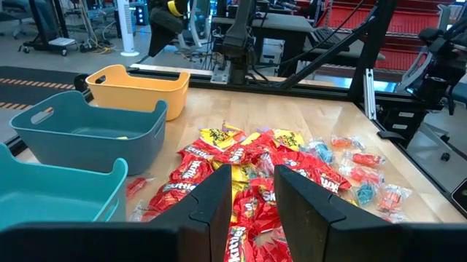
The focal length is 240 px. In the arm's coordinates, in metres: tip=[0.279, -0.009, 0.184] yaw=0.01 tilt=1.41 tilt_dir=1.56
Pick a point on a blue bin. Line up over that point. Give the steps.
Blue bin: at (51, 193)
Where the gripper would land: below the image
Offset right in the image ~ -0.246 m
Offset up in the image ~ 0.149 m
Image right, in the arm's axes = (cos(yaw), sin(yaw)) = (cos(0.01), sin(0.01)) = (1.000, 0.010)
Image up, in the arm's axes = (-sin(yaw), cos(yaw)) = (-0.010, 1.000)
Move = offset right * image right + offset up * image up = -0.246 * (1.000, 0.010) + 0.149 * (-0.010, 1.000) = (-0.247, 0.147) m
Goal = tip + move = (0.279, -0.009) + (-0.247, 0.147) = (0.032, 0.138) m
Distance to move = sqrt((-0.247)**2 + 0.147**2) = 0.287 m
Lined up to begin with (within 0.02 m)? 0.287 >= 0.02, so no
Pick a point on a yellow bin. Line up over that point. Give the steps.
Yellow bin: at (125, 92)
Where the gripper would land: below the image
Offset right in the image ~ -0.224 m
Offset up in the image ~ 0.372 m
Image right, in the arm's axes = (cos(yaw), sin(yaw)) = (cos(0.01), sin(0.01)) = (1.000, 0.010)
Image up, in the arm's axes = (-sin(yaw), cos(yaw)) = (-0.010, 1.000)
Move = offset right * image right + offset up * image up = -0.224 * (1.000, 0.010) + 0.372 * (-0.010, 1.000) = (-0.228, 0.370) m
Goal = tip + move = (0.279, -0.009) + (-0.228, 0.370) = (0.051, 0.361) m
Distance to move = sqrt((-0.228)**2 + 0.370**2) = 0.435 m
Lined up to begin with (within 0.02 m)? 0.435 >= 0.02, so no
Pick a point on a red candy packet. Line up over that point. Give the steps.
Red candy packet: at (193, 170)
Where the gripper would land: below the image
Offset right in the image ~ -0.063 m
Offset up in the image ~ 0.208 m
Image right, in the arm's axes = (cos(yaw), sin(yaw)) = (cos(0.01), sin(0.01)) = (1.000, 0.010)
Image up, in the arm's axes = (-sin(yaw), cos(yaw)) = (-0.010, 1.000)
Move = offset right * image right + offset up * image up = -0.063 * (1.000, 0.010) + 0.208 * (-0.010, 1.000) = (-0.065, 0.207) m
Goal = tip + move = (0.279, -0.009) + (-0.065, 0.207) = (0.214, 0.198) m
Distance to move = sqrt((-0.065)**2 + 0.207**2) = 0.217 m
Lined up to begin with (within 0.02 m)? 0.217 >= 0.02, so no
